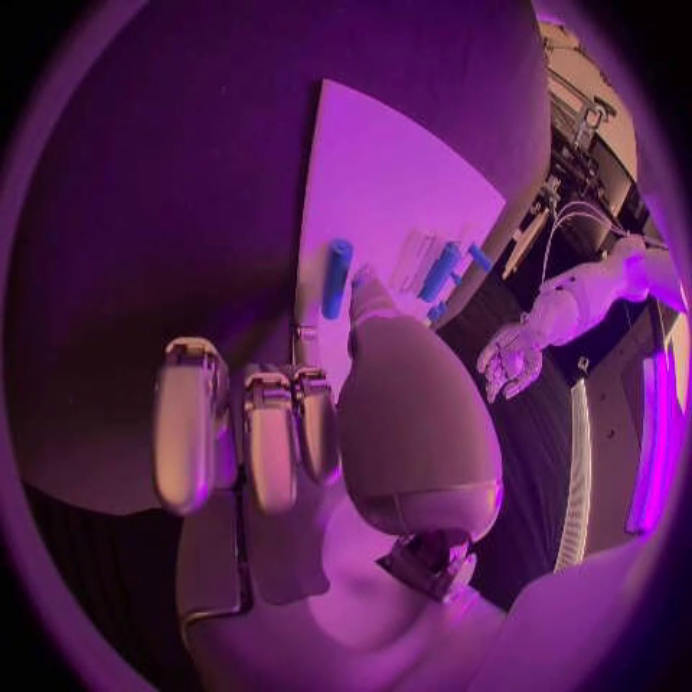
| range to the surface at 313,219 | 9.5cm |
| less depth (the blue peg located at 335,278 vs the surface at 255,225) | The surface at 255,225 |
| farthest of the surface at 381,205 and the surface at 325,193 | The surface at 381,205 |
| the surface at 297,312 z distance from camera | 13.6cm |
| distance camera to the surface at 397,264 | 17.4cm |
